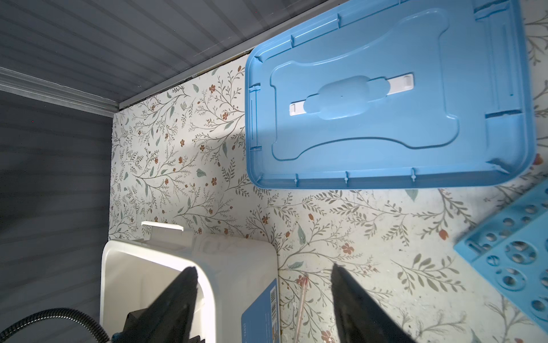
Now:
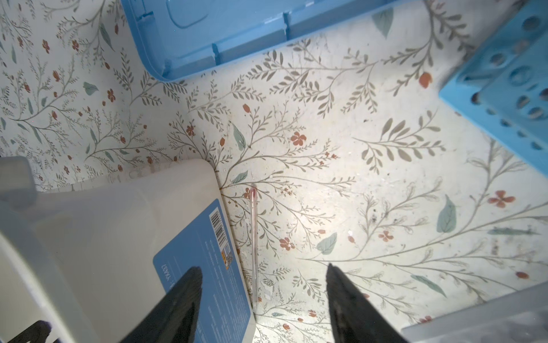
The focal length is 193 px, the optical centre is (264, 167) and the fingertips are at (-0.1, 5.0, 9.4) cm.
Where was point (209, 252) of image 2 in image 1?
[266, 324]
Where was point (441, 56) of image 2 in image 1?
[453, 223]
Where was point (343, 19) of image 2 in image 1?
[386, 187]
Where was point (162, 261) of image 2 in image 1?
[244, 320]
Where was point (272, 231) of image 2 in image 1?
[315, 320]
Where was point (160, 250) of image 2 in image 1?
[245, 311]
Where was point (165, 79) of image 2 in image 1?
[259, 185]
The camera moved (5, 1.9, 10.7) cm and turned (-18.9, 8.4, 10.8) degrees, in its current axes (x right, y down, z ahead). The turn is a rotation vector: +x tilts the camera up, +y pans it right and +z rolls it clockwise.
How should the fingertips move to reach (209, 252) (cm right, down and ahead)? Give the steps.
In image 1: (266, 324)
Lens distortion: small
With the camera's turn undone = (266, 324) rotated by (18.9, -8.4, -10.8) degrees = (259, 238)
Disparity in x = 259 − 209 = 50 px
Pixels from centre = 259 − 264 = -5 px
Depth = (focal length × move right − pixels from centre × move ahead) ÷ disparity = (193 × 5 − (-5) × 10.7) ÷ 50 = (965 − (-53.5)) ÷ 50 = 1018.5 ÷ 50 = 20.4 cm
Right of the camera ≈ -5.8 cm
Down from the camera ≈ 8.4 cm
From the fingertips = (right, down, depth) − fingertips = (-5.8, 8.4, 20.4) − (-0.1, 5.0, 9.4) = (-5.7, 3.4, 11.0) cm
Between the fingers? no
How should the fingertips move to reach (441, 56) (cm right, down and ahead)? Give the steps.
In image 1: (453, 223)
Lens distortion: small, but non-square pixels can throw off triangulation
Estimated depth ≈ 14.0 cm
Right of the camera ≈ 13.0 cm
Down from the camera ≈ -7.5 cm
From the fingertips = (right, down, depth) − fingertips = (13.0, -7.5, 14.0) − (-0.1, 5.0, 9.4) = (13.1, -12.5, 4.6) cm
Between the fingers? no
